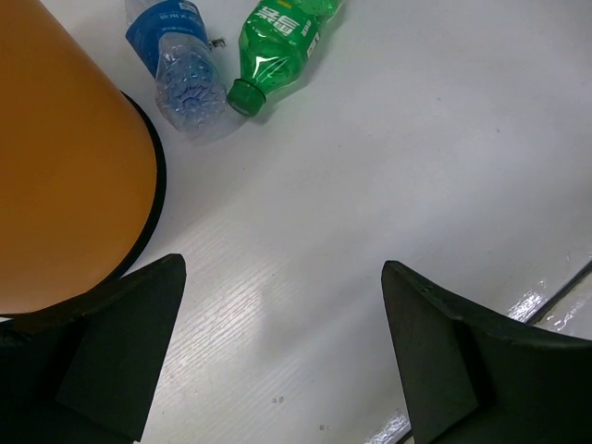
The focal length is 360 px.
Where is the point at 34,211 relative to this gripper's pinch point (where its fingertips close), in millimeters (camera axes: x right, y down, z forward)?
(-137, -24, 48)

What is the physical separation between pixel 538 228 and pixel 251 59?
0.952ft

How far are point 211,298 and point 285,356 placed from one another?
79mm

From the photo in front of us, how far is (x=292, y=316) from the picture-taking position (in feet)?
0.996

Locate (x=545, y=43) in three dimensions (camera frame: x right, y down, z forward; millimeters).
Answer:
(248, -181, 357)

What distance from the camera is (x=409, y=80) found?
350 millimetres

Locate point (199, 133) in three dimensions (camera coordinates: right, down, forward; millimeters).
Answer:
(-91, -86, 341)

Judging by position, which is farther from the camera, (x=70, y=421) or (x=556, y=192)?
(x=556, y=192)

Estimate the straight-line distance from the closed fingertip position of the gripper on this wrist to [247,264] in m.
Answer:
0.169

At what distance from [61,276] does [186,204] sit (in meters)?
0.112

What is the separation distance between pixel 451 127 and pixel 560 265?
0.503 ft

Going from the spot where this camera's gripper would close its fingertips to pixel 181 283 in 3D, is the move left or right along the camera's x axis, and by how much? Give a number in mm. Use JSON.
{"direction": "left", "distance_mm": 41}

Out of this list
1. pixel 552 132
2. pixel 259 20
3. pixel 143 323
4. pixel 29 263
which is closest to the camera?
pixel 143 323

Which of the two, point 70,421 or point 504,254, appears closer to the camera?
point 70,421

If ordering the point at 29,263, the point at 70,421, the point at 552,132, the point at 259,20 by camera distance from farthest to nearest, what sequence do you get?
the point at 552,132 → the point at 259,20 → the point at 29,263 → the point at 70,421

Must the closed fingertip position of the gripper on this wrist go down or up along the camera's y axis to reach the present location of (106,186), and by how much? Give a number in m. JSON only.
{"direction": "up", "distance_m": 0.043}

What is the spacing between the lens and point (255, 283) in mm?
310

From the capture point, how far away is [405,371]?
11.8cm

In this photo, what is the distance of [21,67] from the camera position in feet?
0.552

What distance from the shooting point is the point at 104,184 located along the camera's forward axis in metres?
0.245

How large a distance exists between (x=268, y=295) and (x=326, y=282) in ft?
0.166

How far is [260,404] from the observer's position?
0.289 metres

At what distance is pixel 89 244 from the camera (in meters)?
0.256

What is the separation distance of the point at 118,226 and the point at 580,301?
0.379 metres

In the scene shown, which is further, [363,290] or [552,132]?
[552,132]

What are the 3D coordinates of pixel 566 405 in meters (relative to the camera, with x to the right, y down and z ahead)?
(0.040, 0.027, 0.053)

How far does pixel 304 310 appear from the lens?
30.4cm
